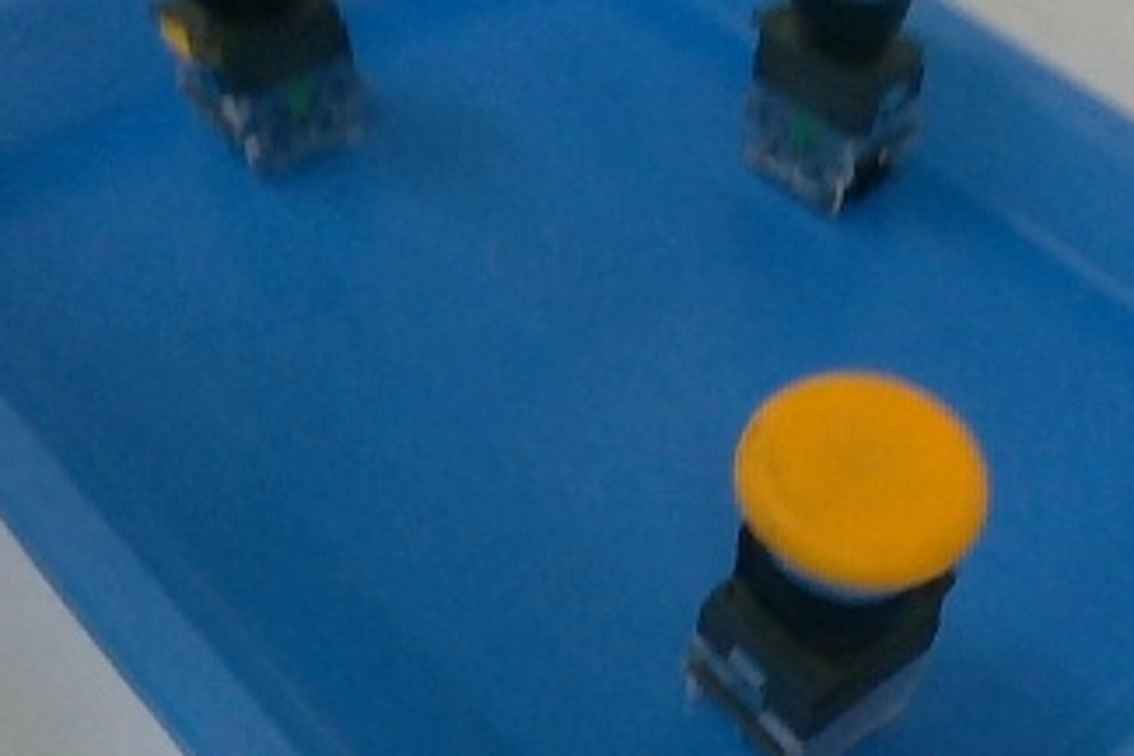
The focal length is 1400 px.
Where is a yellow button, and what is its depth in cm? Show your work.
Position in the image: (862, 481)
Edge pixels: (736, 483), (988, 483)
Size in pixels = 988 − 736 = 252 px
Actual size ≈ 3.7 cm
Depth = focal length × actual size ÷ size in pixels = 1400 × 3.7 ÷ 252 = 20.6 cm
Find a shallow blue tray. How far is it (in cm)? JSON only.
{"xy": [355, 439], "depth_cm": 29.4}
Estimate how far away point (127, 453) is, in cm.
28.7
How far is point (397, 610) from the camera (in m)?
0.269
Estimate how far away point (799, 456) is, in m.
0.205
